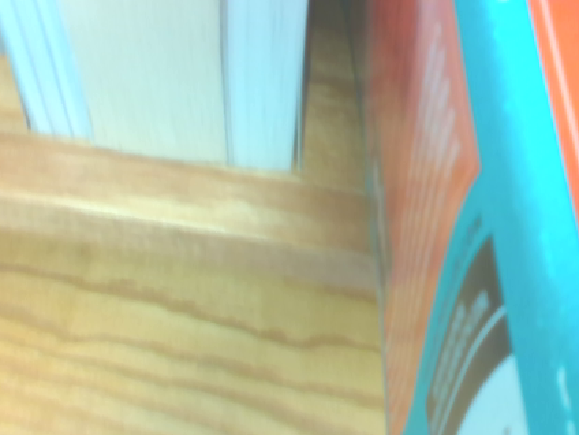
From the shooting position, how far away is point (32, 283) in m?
0.53

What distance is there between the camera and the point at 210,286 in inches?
21.32

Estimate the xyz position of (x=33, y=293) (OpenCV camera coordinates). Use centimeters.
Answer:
(-16.2, 4.8, 52.2)

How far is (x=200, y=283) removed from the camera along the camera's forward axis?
0.54m

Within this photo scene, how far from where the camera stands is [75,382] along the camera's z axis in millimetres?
501

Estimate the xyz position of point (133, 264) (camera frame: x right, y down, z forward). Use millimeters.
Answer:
(-103, 31, 542)

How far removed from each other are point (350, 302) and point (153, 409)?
0.478ft

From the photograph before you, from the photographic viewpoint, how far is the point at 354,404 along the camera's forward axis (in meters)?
0.52

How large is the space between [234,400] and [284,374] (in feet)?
0.12

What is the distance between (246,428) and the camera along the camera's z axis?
50.4 cm

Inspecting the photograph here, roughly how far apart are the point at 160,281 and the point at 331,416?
5.52 inches

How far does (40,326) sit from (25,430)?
0.212 feet

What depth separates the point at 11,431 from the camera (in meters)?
0.48

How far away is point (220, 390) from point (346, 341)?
0.09 m

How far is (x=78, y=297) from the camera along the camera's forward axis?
0.53m

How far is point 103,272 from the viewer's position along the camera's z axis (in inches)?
21.10

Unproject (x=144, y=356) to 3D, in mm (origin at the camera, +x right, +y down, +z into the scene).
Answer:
(-91, 87, 515)
